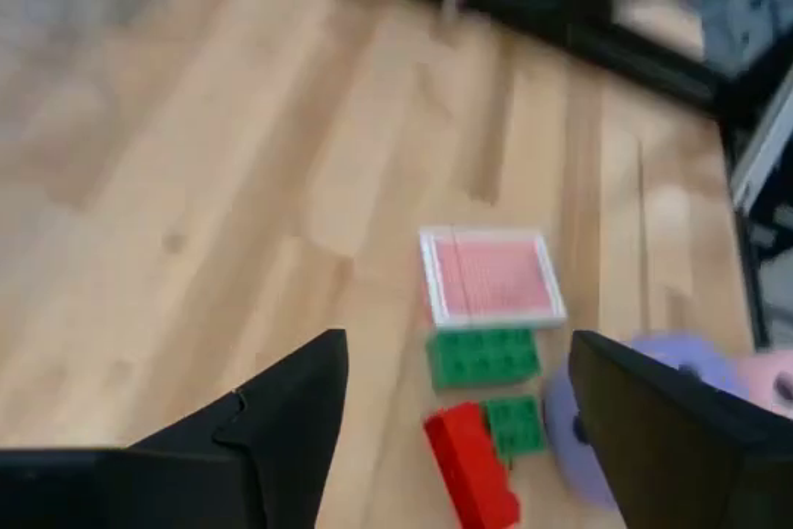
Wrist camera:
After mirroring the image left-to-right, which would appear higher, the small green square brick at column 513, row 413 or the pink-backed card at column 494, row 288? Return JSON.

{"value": "the pink-backed card"}

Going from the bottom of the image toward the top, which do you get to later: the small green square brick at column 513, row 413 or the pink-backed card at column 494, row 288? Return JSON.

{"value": "the pink-backed card"}

